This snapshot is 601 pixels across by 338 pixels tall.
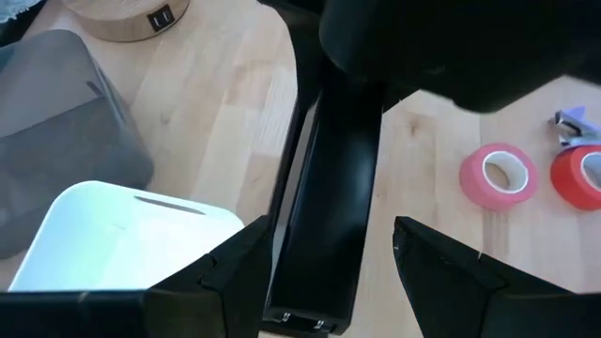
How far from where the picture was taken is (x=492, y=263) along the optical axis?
0.228ft

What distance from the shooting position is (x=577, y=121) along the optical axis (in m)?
0.313

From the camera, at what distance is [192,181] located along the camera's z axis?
0.299 metres

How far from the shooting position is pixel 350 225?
0.112 metres

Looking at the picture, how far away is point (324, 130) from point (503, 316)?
0.277ft

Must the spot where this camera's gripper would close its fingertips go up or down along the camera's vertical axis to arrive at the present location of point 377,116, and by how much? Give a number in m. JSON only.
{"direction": "up", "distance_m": 0.043}

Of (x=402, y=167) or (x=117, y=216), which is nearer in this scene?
(x=117, y=216)

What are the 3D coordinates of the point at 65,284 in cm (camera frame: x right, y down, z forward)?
(-18.7, 8.8, 23.6)

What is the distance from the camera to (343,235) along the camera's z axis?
11.0cm

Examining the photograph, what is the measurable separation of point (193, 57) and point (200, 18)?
0.201ft

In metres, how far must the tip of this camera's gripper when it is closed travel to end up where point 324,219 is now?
0.003

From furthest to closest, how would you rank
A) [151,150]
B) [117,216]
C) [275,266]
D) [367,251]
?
[151,150], [367,251], [117,216], [275,266]

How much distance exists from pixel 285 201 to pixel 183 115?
24.8cm

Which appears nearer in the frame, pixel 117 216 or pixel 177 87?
pixel 117 216

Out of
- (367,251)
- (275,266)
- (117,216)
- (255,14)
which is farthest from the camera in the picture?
(255,14)

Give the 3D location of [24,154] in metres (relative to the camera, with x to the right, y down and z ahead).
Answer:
(-0.278, -0.018, 0.301)

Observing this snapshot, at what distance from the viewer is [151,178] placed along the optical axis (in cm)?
29.9

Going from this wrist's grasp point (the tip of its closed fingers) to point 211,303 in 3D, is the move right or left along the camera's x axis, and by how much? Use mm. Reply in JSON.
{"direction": "left", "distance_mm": 27}

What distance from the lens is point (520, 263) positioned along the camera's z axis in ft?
0.911

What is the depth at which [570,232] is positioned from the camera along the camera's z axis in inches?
11.38

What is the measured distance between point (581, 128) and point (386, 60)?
0.378 meters

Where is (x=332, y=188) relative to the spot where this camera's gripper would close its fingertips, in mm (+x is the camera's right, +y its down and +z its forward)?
(1, -13, 5)

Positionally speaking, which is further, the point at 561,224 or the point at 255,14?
the point at 255,14

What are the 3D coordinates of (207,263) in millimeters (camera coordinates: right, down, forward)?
(-22, 21, 70)

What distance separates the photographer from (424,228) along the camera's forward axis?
9.3 cm

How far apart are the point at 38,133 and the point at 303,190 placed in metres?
0.339

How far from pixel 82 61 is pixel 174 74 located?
87 millimetres
